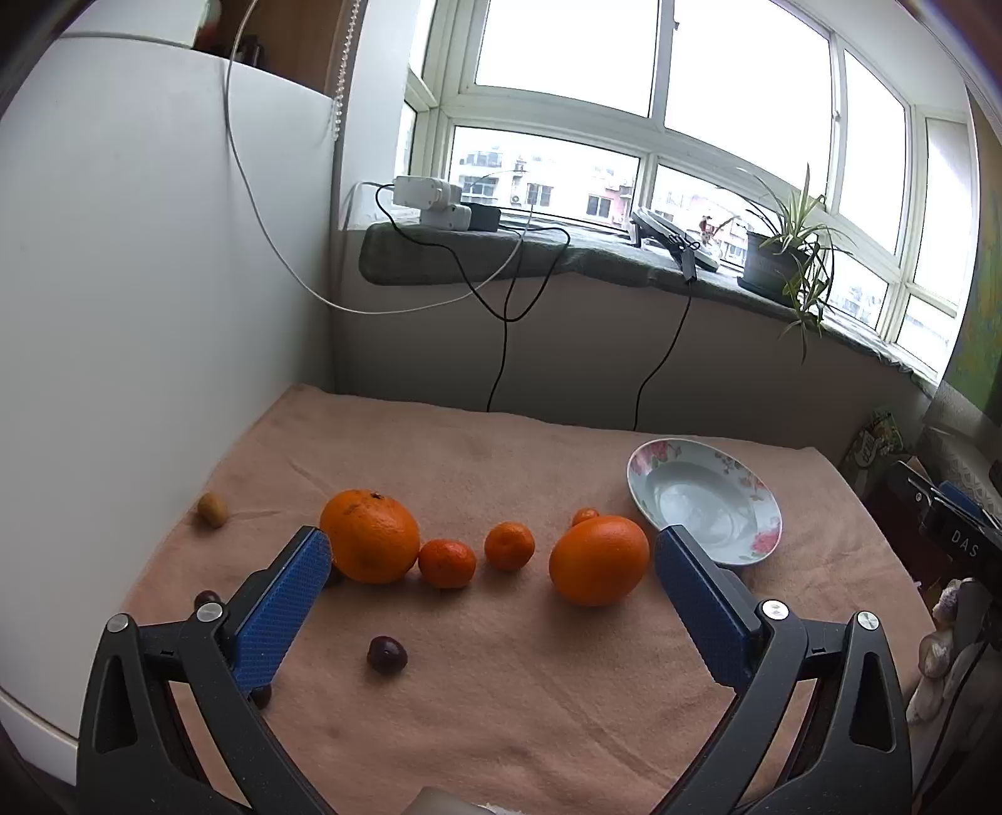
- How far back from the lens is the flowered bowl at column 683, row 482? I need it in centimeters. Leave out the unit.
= 38.3
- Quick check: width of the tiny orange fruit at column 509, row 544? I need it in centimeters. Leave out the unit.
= 3.8
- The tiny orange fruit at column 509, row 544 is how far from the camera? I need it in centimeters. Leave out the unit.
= 27.2
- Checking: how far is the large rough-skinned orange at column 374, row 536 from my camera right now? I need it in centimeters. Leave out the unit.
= 23.1
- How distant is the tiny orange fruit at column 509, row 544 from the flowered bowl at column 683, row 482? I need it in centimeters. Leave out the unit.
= 22.7
